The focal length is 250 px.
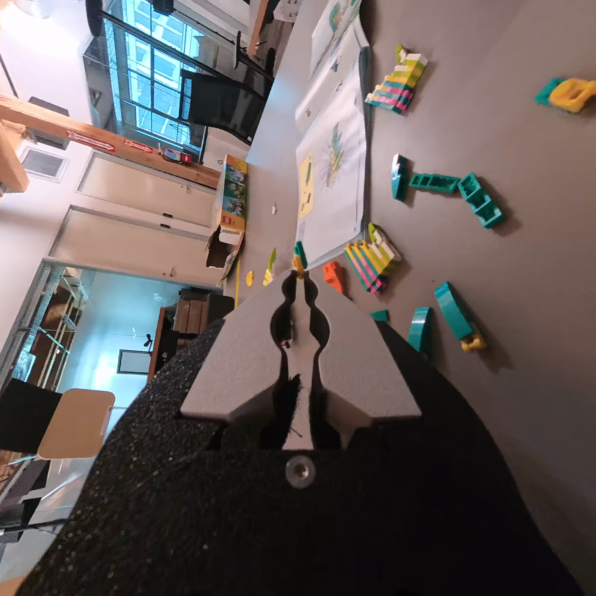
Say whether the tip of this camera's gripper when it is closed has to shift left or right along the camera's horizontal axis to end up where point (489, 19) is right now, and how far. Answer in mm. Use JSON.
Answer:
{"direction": "right", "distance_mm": 104}

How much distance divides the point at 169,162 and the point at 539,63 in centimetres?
394.7

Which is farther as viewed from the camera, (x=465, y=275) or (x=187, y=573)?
(x=465, y=275)

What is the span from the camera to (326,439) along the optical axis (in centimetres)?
19.0

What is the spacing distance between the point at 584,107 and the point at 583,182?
0.03 meters

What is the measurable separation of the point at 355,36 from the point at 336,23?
0.398 feet

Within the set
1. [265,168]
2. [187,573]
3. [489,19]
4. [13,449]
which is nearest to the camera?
[187,573]

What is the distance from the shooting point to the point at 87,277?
3.58 meters

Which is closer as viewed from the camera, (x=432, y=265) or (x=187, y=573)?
(x=187, y=573)

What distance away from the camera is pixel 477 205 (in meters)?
0.12

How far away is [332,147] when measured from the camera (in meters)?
0.26

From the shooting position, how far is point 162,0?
3906 millimetres

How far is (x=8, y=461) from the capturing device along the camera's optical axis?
3.94 m

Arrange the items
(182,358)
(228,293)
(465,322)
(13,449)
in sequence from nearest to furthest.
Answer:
(182,358)
(465,322)
(228,293)
(13,449)

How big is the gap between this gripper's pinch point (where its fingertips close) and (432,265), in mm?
78

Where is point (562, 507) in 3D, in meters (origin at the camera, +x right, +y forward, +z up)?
(0.090, 0.085, -0.071)

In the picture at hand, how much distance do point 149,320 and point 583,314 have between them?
170.02 inches

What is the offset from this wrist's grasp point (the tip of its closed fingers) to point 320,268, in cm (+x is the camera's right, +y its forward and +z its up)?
(2.3, 10.5, 1.6)

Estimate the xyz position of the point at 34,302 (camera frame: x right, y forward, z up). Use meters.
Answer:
(-3.334, 3.165, -0.057)

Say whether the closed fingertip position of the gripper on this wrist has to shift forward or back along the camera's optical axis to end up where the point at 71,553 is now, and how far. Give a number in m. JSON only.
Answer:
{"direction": "back", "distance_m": 0.110}

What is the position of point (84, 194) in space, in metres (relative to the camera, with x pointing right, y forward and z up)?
(-3.324, 3.889, 1.615)

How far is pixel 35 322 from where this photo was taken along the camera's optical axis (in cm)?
316.9

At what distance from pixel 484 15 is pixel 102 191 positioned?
5.36 metres

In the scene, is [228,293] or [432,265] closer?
[432,265]

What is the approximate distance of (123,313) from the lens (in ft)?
11.82

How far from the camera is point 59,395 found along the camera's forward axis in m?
1.30

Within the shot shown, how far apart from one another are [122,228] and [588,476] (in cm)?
503.3
